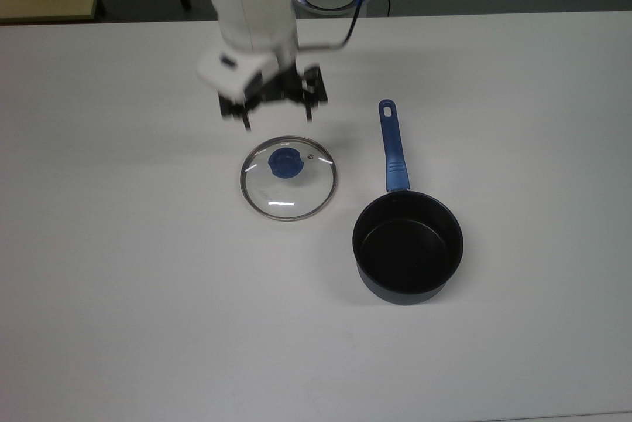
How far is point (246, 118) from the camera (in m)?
0.761
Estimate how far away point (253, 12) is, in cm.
53.5
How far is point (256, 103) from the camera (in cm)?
72.3
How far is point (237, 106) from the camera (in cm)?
74.6
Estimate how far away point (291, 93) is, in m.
0.722
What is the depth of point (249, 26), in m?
0.558
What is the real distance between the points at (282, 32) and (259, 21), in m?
0.037
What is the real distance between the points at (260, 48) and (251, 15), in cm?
5.2
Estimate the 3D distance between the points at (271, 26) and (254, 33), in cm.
2.0
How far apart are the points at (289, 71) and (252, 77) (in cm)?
7.6
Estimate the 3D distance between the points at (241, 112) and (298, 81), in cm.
9.8
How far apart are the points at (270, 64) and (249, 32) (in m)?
0.049
